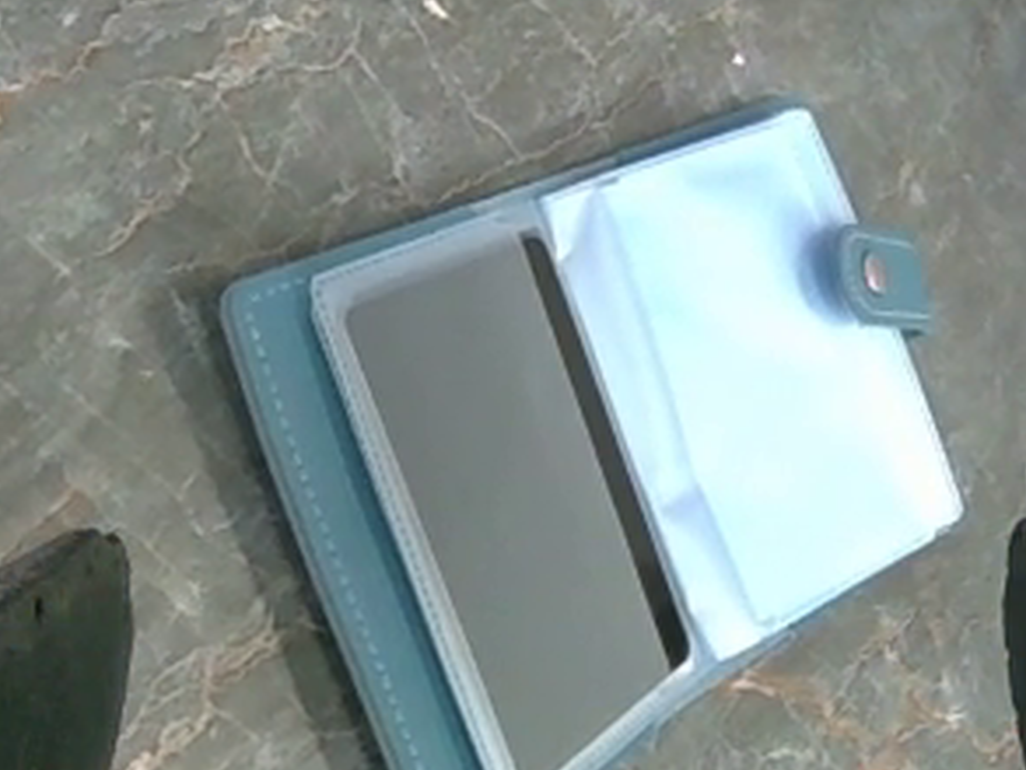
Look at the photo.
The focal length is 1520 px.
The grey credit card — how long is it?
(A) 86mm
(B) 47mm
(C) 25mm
A
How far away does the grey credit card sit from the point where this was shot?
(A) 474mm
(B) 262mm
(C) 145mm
B
